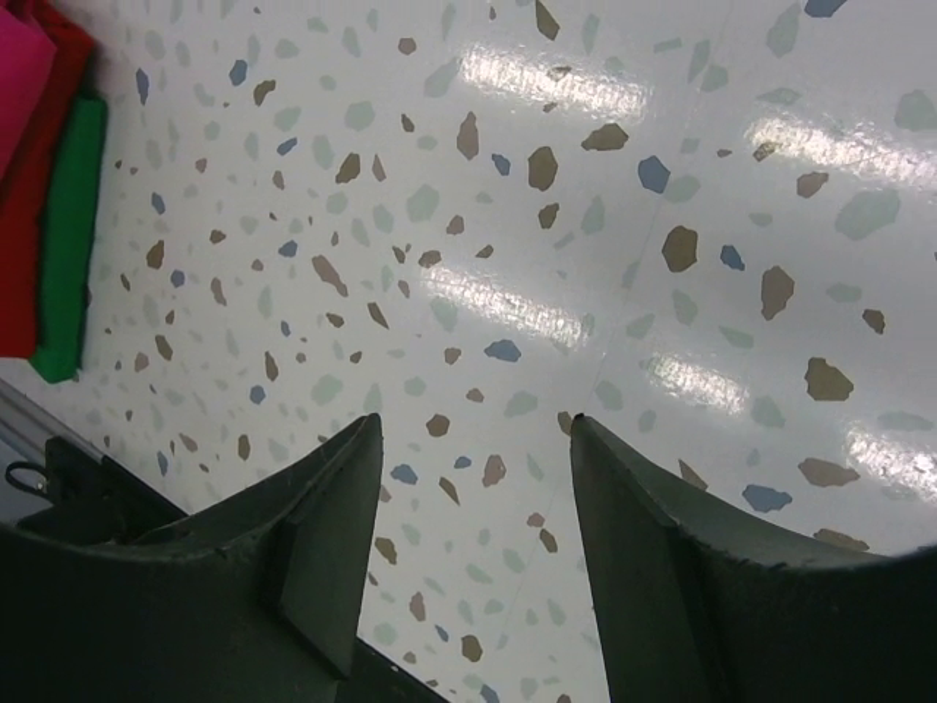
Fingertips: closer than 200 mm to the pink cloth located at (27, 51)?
no
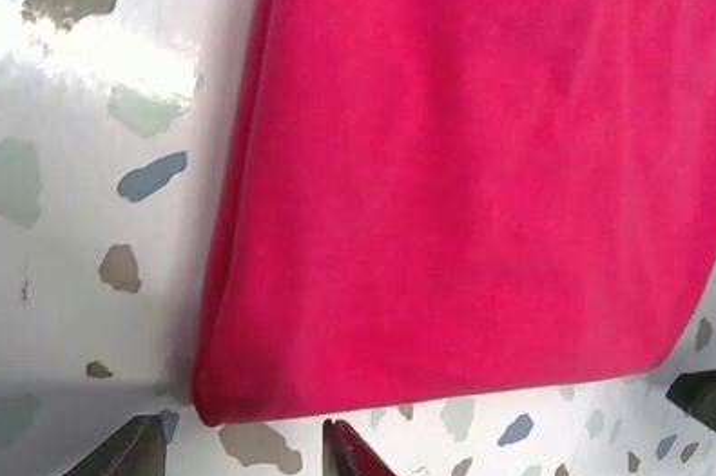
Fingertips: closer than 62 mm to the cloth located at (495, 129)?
no
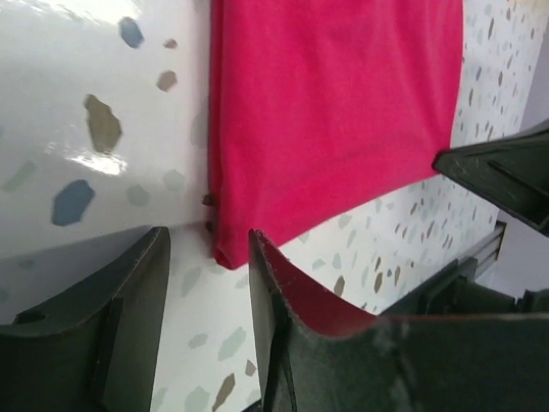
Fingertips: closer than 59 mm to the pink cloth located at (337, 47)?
no
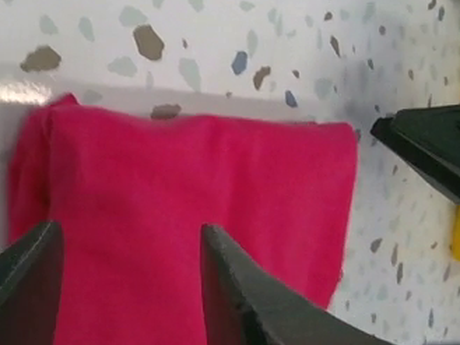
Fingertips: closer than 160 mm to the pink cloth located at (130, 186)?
yes
